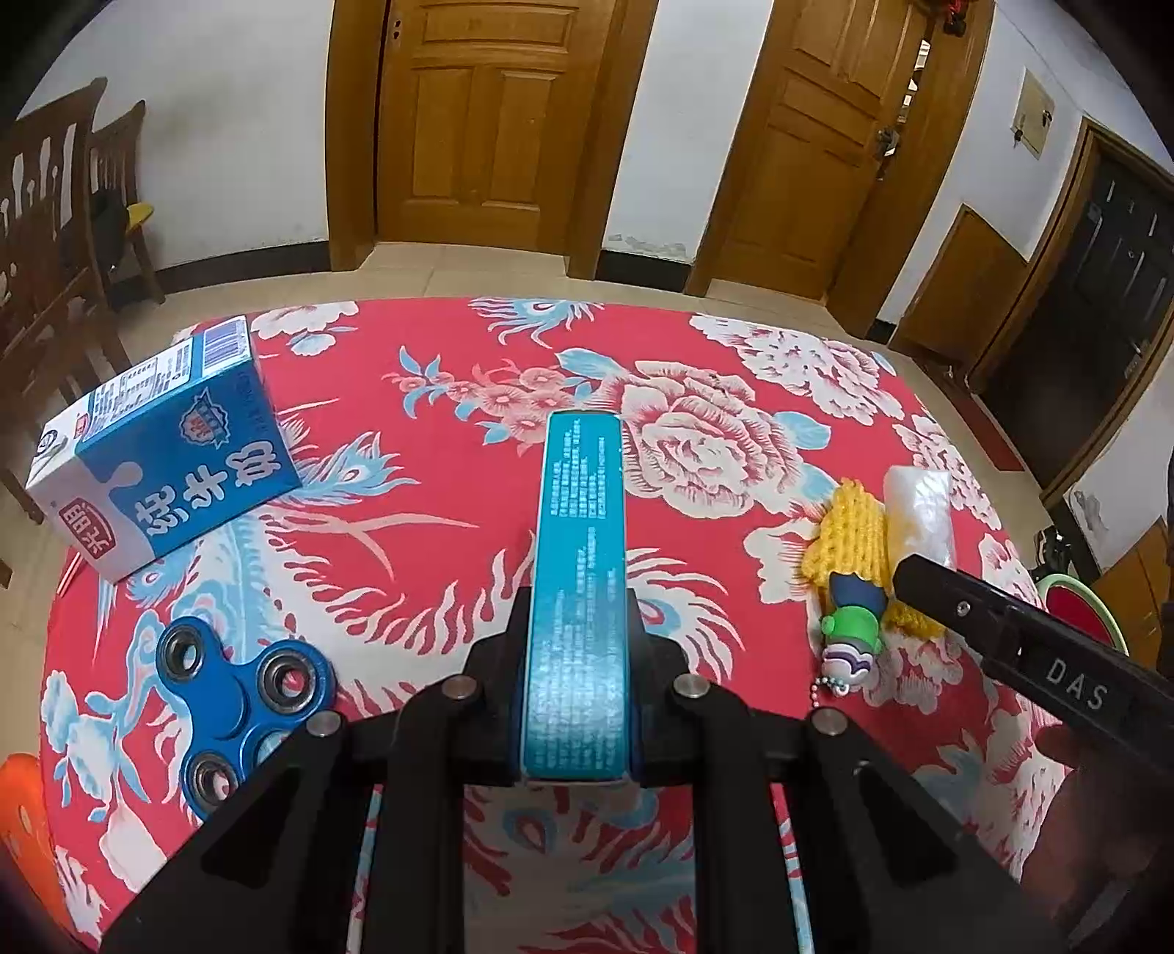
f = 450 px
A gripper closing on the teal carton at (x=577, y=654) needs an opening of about 1.8cm.
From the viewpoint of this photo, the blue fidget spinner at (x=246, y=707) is 9.3cm away.
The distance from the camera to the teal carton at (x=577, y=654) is 8.0cm.
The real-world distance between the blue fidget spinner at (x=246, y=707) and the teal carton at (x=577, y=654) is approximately 10.4cm.
